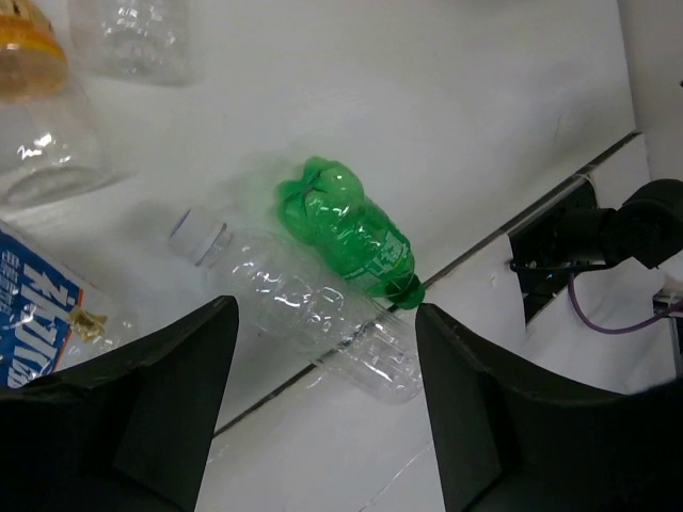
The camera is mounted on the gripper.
In this image, how far are the gripper's fingertips from the small white cap near (197,229)?
(A) 2 cm
(B) 7 cm
(C) 13 cm
(D) 4 cm
Answer: C
How far must the end effector move forward until its tips are level with the green bottle near (326,210)?
(A) 12 cm
(B) 8 cm
Answer: A
